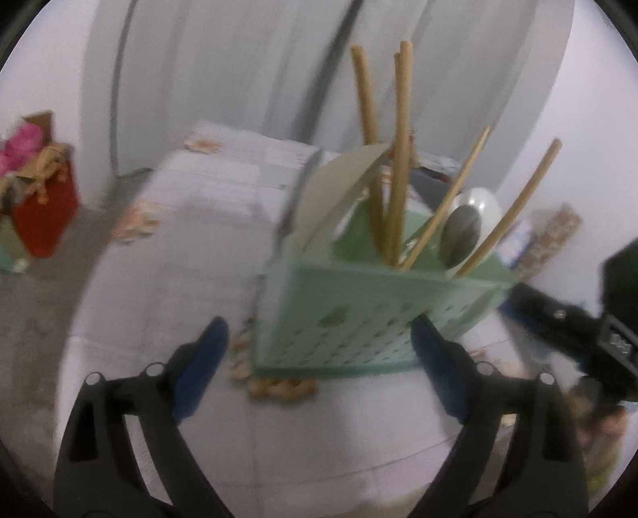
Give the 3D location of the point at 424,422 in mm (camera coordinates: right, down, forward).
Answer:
(105, 165, 193)

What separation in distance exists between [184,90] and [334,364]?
3.862 feet

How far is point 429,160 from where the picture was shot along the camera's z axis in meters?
1.200

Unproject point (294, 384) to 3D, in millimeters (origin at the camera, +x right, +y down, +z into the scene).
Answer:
(-20, 107, 191)

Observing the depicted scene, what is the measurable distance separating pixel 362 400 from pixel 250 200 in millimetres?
302

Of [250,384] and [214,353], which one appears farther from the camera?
[250,384]

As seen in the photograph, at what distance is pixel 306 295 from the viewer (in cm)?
10.9

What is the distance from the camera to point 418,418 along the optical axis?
0.642 feet

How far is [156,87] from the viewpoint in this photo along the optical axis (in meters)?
0.721

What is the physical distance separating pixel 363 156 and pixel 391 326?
10.7 cm

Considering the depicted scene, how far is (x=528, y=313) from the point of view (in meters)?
0.113

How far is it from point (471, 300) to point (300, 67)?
3.587 ft

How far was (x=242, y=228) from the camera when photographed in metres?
0.304

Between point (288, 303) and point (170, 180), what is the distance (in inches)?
13.13

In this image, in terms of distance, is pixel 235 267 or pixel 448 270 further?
pixel 235 267

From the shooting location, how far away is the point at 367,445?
16.6cm

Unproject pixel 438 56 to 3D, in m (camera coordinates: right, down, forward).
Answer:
(0.623, -1.050, 0.853)

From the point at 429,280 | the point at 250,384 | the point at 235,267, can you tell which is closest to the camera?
the point at 429,280

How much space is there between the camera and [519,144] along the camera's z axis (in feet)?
3.060

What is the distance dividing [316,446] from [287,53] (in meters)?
1.172

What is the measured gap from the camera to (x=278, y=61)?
0.774m

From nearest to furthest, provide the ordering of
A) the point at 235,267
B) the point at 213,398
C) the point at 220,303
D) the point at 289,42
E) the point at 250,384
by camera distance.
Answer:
the point at 213,398, the point at 250,384, the point at 220,303, the point at 235,267, the point at 289,42

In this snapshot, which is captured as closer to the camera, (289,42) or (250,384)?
(250,384)
